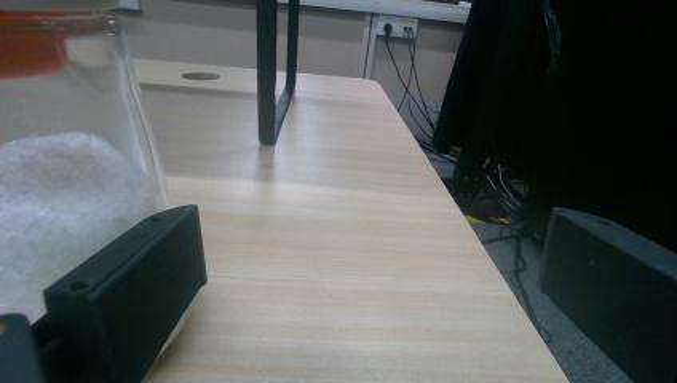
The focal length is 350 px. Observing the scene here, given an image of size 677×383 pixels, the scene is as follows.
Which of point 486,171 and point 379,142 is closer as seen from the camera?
point 379,142

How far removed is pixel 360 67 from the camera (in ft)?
5.20

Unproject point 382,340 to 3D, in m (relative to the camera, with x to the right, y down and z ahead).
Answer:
(0.016, 0.054, 0.126)

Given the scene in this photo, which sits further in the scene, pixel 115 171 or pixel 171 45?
pixel 171 45

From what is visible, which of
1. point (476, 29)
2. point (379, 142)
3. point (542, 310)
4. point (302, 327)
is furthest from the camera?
point (476, 29)

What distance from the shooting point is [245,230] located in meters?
0.18

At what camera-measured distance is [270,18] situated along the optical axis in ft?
0.76

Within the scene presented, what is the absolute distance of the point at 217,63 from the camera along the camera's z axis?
1.59 meters

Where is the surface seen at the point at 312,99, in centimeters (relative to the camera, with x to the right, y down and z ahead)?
(-3.1, -11.2, 42.3)

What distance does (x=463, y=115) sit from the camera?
1.37 m

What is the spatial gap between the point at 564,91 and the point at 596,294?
51.44 inches

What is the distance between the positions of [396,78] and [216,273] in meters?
1.61

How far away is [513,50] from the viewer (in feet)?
3.92

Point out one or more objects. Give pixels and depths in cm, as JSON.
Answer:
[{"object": "jar", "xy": [63, 198], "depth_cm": 7.7}]

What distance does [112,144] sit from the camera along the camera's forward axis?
3.31 inches

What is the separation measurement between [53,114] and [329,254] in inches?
4.74

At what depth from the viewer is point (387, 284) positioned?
15.3 cm

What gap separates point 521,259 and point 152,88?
1.22m
